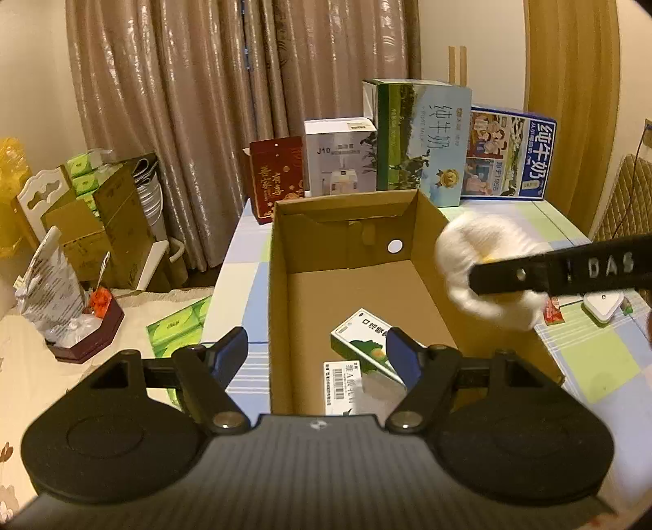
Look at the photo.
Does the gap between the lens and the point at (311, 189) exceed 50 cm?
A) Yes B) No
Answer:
A
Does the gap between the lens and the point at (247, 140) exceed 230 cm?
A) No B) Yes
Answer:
A
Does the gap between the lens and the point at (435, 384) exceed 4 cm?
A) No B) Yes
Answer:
B
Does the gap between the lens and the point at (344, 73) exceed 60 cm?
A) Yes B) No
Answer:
A
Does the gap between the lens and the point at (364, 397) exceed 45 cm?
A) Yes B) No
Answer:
B
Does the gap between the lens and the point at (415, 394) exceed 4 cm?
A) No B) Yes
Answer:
B
